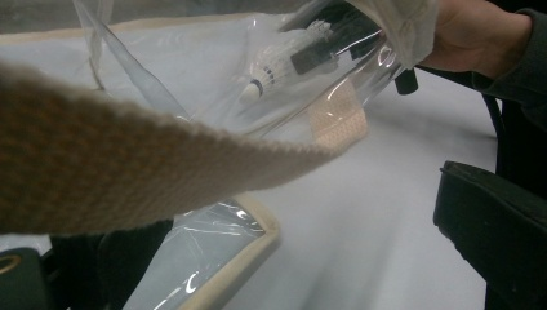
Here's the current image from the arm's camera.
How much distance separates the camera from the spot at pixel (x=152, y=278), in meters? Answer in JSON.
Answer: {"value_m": 0.144}
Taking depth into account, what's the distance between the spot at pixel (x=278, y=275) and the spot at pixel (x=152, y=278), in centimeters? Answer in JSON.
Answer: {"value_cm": 6.8}
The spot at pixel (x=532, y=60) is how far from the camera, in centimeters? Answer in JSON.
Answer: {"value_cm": 27.2}
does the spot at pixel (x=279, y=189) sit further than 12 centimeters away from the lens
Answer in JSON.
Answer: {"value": true}
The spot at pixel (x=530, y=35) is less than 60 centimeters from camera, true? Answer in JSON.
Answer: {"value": true}
